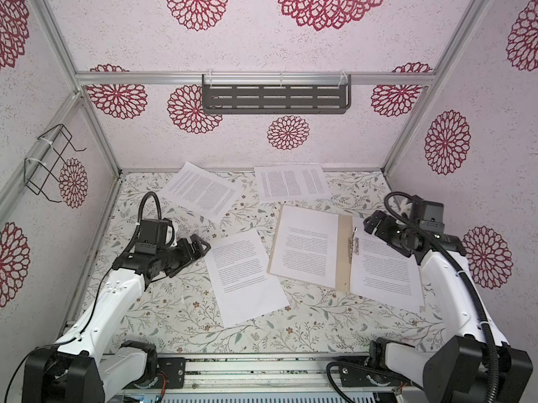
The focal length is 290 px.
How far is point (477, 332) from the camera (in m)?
0.417
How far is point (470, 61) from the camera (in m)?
0.841
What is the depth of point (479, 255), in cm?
81.1
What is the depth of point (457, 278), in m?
0.491
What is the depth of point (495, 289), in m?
0.761
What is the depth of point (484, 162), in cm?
80.1
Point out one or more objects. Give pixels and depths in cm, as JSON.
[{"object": "white printed sheet", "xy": [274, 183], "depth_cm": 119.1}]
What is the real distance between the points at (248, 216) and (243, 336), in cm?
42.2
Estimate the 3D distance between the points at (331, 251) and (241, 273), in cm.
31.9
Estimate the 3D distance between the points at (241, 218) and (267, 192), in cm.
16.9
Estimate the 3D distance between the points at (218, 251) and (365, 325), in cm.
50.2
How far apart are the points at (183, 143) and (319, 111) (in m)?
0.549
